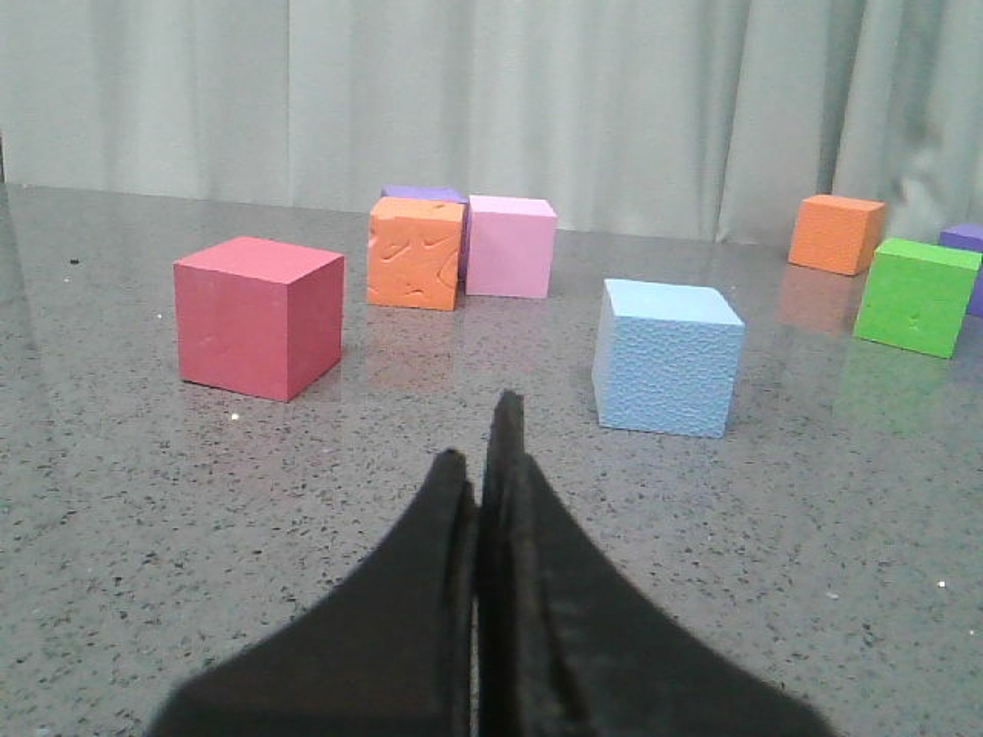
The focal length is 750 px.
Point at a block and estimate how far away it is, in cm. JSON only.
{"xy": [257, 303], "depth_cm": 35.1}
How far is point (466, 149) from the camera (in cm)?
75.9
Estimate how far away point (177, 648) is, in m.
0.217
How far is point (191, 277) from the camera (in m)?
0.356
